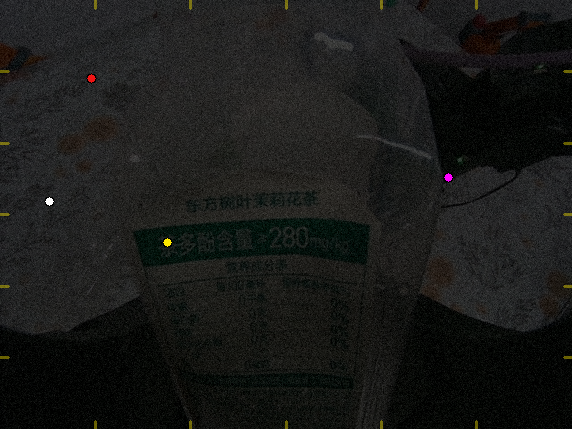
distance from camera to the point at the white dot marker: 41 centimetres
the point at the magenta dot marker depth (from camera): 30 centimetres
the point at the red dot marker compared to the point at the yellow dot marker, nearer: The point at the yellow dot marker
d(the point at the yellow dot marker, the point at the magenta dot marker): 29 centimetres
